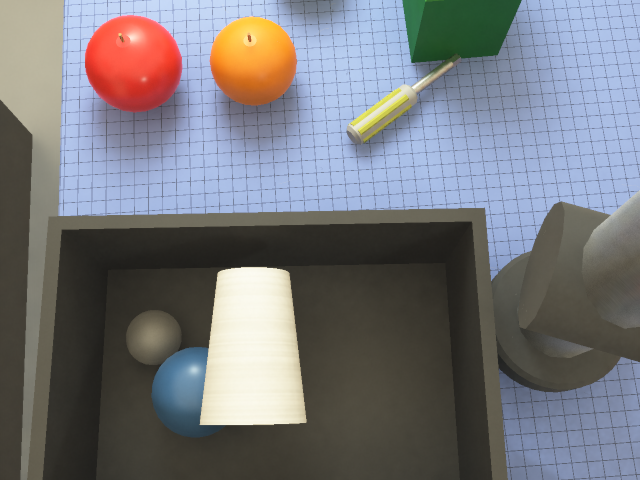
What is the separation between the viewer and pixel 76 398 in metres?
0.541

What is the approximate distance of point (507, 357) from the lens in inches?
22.74

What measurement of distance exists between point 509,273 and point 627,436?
0.519 ft

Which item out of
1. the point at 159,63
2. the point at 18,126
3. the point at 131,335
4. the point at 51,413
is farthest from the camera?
the point at 18,126

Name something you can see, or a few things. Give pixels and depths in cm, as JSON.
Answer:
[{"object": "screwdriver", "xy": [394, 104], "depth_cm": 64.9}, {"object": "cup", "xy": [253, 351], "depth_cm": 49.6}]

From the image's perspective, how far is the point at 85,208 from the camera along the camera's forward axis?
2.123 feet

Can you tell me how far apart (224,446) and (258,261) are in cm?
14.8

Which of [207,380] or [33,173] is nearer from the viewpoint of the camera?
[207,380]

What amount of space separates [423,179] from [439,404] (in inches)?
7.51

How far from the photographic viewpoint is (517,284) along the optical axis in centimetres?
59.2

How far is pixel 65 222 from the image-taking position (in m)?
0.518

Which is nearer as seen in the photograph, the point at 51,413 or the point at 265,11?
the point at 51,413

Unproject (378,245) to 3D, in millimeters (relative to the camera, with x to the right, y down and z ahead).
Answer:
(44, 4, 573)

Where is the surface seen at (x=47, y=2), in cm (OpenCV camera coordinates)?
(-58.4, -50.9, 162.1)

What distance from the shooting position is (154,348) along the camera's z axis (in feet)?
1.878

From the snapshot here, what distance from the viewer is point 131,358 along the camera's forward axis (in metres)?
0.609

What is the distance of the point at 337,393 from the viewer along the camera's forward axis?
1.972ft

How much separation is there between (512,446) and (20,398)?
1.060 m
